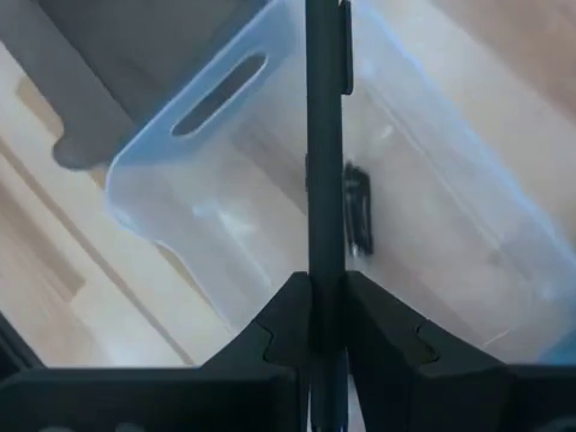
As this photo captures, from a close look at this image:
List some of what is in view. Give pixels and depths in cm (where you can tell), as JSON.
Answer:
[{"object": "black pen", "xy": [321, 144], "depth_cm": 9.9}, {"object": "clear bin", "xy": [300, 228]}]

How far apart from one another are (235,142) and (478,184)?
14.2cm

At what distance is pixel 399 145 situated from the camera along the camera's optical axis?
218 millimetres

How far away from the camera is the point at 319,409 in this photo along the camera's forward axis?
3.71 inches

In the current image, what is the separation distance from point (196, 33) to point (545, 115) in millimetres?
203

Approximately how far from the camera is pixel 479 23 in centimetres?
20.1

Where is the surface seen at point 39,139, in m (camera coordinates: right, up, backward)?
(-0.182, 0.056, -0.283)

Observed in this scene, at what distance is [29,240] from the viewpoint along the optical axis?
0.964 feet

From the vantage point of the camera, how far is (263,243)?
0.244 m

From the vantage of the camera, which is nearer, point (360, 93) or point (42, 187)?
point (360, 93)

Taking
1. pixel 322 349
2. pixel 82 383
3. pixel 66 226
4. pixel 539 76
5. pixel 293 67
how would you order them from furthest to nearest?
pixel 66 226 > pixel 293 67 > pixel 539 76 > pixel 322 349 > pixel 82 383

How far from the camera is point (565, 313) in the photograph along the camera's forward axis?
203 mm

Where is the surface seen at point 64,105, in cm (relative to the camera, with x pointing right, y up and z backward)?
(-15.8, 7.8, -27.4)

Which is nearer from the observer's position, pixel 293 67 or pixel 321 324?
pixel 321 324

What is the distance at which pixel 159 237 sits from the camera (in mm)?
263

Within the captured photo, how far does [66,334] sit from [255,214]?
179mm

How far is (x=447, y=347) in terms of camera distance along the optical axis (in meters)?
0.064
